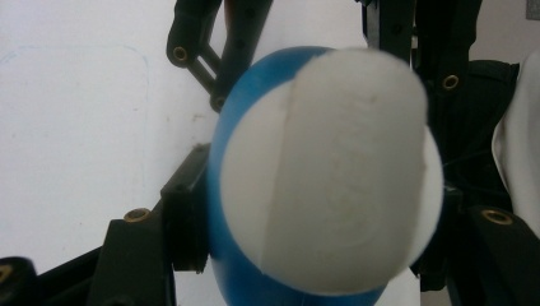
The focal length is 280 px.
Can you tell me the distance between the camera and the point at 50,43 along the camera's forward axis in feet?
1.037

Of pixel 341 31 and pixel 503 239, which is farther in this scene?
pixel 341 31

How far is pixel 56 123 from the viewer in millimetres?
308

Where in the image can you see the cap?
(325,172)

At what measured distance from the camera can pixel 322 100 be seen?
0.057 metres

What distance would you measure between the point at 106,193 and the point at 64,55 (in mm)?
167

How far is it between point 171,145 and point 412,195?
281 millimetres

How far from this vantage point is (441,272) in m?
0.078

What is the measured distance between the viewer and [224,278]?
8.2cm

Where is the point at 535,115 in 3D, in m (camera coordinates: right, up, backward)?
(0.349, 0.049, -0.359)

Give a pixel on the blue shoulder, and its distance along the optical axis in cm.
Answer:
[223, 128], 7.7 cm

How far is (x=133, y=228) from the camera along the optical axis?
2.65 inches

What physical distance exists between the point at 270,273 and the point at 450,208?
0.173 feet

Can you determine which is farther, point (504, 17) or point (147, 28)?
point (504, 17)

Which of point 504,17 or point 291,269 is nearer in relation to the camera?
point 291,269

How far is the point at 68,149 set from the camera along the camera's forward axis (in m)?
0.305

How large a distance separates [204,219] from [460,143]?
446mm

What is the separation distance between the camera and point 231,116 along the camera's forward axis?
2.98 inches

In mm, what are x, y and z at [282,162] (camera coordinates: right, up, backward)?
(3, -2, -60)
